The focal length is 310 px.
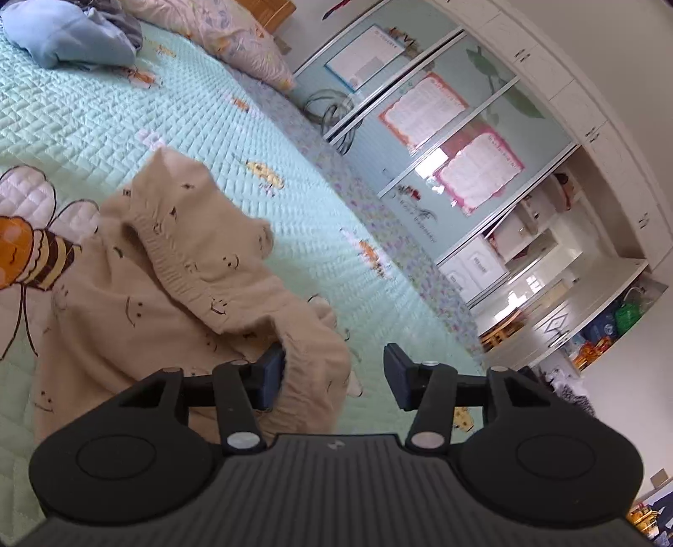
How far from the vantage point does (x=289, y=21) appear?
68.87 inches

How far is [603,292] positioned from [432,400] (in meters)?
2.809

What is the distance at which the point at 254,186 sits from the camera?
1.616 ft

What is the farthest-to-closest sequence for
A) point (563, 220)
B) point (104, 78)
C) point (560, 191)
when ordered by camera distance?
point (563, 220) > point (560, 191) > point (104, 78)

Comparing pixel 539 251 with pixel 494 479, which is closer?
pixel 494 479

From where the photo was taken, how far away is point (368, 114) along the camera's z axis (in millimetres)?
2283

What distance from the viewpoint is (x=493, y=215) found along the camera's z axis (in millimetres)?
2122

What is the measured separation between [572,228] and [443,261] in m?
1.543

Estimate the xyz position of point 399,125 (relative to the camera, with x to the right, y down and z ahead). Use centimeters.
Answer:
(50.8, -117.7, 222.6)

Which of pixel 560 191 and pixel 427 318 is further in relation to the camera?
pixel 560 191

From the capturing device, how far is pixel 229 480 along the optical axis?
0.044 m

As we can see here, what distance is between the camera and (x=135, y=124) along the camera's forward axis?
12.78 inches

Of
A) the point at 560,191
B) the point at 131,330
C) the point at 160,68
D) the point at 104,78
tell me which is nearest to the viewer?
the point at 131,330

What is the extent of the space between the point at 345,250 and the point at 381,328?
18.5cm

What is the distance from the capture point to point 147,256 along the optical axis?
0.568ft

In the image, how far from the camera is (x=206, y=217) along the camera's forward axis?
20.6 centimetres

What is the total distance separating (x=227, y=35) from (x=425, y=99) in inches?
65.87

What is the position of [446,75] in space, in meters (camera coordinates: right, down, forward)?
(0.885, -1.591, 2.016)

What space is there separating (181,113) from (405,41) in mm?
2446

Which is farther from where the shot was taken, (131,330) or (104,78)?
(104,78)

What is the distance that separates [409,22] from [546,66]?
3.981 ft

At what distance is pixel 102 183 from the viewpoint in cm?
22.9

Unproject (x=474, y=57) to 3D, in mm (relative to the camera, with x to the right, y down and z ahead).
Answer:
(1130, -1765, 1894)
